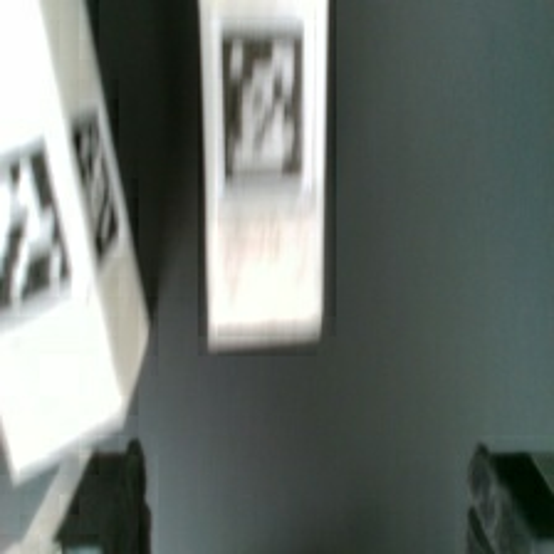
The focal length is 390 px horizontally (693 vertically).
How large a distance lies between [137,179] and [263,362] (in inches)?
2.24

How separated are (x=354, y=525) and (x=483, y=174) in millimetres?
92

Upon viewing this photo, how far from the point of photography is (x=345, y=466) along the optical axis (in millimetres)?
156

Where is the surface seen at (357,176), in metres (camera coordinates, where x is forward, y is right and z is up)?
(0.138, 0.027, 0.019)

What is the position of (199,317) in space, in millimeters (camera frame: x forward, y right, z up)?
(139, -29, -9)

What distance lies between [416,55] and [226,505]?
4.52 inches

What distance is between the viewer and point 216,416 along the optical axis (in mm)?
144

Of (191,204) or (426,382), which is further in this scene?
(426,382)

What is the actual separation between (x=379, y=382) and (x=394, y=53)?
0.225ft

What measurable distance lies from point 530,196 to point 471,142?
28mm

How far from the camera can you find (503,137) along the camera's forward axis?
142 mm

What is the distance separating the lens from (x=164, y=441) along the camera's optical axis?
0.470ft

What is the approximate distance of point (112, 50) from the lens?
124mm

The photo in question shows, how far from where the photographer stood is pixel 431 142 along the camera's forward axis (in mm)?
139

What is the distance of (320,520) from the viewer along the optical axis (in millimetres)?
158

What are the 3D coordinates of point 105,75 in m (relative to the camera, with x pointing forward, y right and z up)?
(0.125, -0.056, 0.035)

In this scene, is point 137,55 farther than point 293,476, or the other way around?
point 293,476

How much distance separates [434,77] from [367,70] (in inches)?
0.92

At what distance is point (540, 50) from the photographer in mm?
139

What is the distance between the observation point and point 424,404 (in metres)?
0.155
